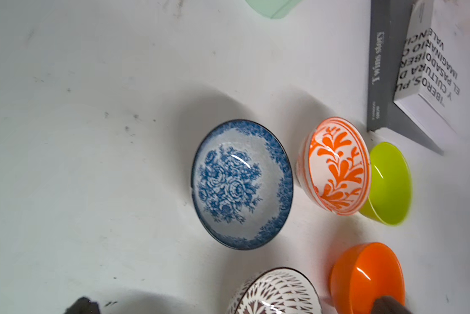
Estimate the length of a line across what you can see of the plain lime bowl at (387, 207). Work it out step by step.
Physical span: about 10.8 cm
Edge pixels: (382, 222), (396, 147)
Apparent span = sqrt((396 - 382)^2 + (222 - 147)^2) = 76 px
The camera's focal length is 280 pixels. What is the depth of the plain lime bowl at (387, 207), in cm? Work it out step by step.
Depth = focal length * physical span / apparent span = 280 * 10.8 / 76 = 39.8 cm
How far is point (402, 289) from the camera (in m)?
0.378
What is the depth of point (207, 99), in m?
0.333
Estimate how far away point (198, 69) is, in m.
0.333
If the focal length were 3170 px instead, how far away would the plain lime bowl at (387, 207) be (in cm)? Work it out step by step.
Depth = focal length * physical span / apparent span = 3170 * 10.8 / 76 = 450.5 cm
